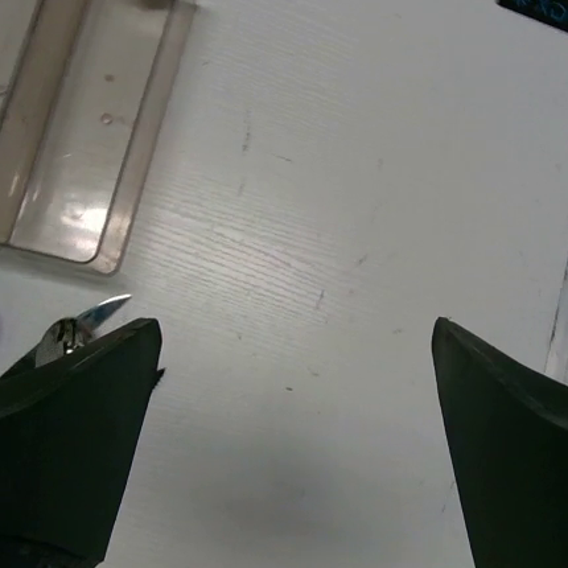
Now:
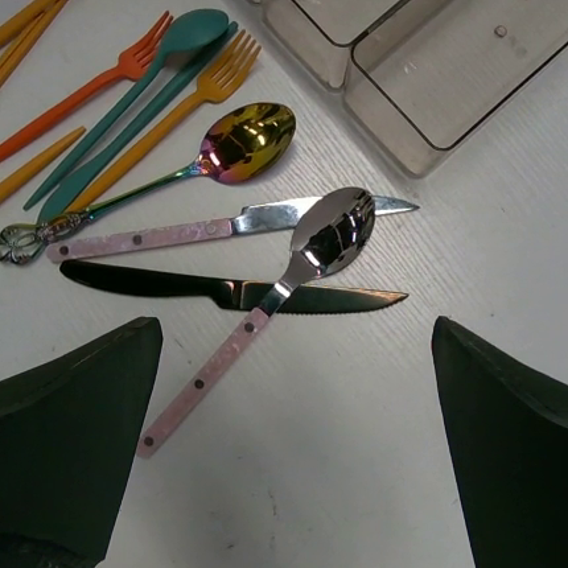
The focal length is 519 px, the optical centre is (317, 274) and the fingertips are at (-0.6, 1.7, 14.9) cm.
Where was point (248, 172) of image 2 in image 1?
out of view
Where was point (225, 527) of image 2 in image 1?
out of view
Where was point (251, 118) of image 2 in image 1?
out of view
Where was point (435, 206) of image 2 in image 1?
[142, 286]
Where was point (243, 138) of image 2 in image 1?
out of view
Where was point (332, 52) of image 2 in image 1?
out of view
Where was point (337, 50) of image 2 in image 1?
out of view
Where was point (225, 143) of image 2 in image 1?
out of view
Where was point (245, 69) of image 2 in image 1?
out of view
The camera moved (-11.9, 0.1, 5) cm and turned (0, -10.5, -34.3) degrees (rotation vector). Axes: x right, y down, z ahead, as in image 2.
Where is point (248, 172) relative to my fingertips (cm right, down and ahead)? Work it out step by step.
In image 1: out of view, so can't triangulate
Depth by eye ~ 31.9 cm
Right of the camera = (x - centre x) * depth / focal length = (248 - 317) * 31.9 / 519 = -4.2 cm
Down from the camera = (y - centre y) * depth / focal length = (172 - 274) * 31.9 / 519 = -6.3 cm
Offset = (right, down, depth) - fingertips = (-4.2, -6.3, 31.9) - (-0.6, 1.7, 14.9) = (-3.6, -8.0, 17.0) cm
Between the fingers? no
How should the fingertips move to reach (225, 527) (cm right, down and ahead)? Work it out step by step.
In image 1: out of view, so can't triangulate
Depth by eye ~ 31.7 cm
Right of the camera ~ -5.7 cm
Down from the camera ~ 15.6 cm
Offset = (right, down, depth) - fingertips = (-5.7, 15.6, 31.7) - (-0.6, 1.7, 14.9) = (-5.1, 13.9, 16.8) cm
Between the fingers? no
